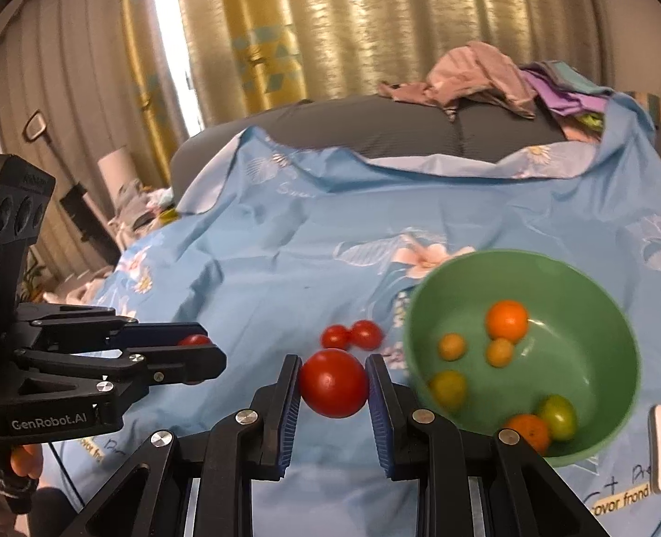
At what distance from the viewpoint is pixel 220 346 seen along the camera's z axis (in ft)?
1.03

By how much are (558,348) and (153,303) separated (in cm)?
54.8

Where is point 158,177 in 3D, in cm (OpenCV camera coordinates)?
(-83.1, -45.6, 117.4)

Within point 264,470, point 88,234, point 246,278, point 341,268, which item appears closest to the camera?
point 264,470

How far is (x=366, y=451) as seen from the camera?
173 millimetres

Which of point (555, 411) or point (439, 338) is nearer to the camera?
point (555, 411)

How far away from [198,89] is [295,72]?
374 millimetres

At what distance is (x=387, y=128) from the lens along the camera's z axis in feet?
1.90

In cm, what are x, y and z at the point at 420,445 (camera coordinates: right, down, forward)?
(2.5, 4.9, 6.7)

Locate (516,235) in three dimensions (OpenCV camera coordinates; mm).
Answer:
(288, -56, 380)

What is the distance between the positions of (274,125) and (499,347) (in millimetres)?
644

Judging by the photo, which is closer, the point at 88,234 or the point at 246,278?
the point at 246,278

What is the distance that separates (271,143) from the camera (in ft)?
1.95

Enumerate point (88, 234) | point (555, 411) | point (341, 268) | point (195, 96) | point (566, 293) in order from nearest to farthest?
point (555, 411) → point (566, 293) → point (341, 268) → point (195, 96) → point (88, 234)

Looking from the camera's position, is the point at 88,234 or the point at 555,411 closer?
the point at 555,411

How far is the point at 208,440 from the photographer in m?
0.06

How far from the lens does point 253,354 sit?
298 mm

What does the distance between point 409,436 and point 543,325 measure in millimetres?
256

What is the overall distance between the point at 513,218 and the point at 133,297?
0.65 meters

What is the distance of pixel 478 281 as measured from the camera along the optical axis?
25.5cm

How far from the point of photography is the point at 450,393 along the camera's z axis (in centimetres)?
18.9

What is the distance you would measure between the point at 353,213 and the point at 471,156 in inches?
12.13

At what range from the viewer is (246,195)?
0.61m
